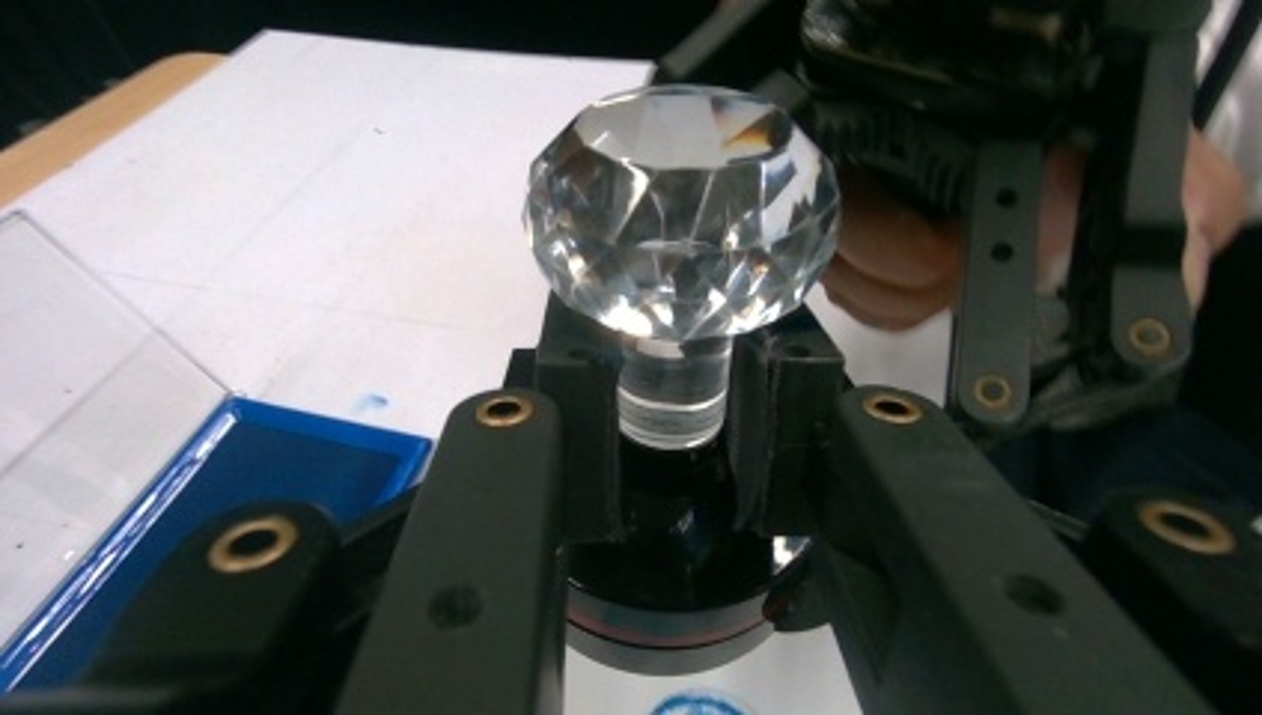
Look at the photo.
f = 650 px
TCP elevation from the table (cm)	12.4
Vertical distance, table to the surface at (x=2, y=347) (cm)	6.3
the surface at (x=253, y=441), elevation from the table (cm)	1.5
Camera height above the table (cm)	20.0
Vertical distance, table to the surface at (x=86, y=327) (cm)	5.5
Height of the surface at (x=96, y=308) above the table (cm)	5.9
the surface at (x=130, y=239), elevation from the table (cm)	0.0
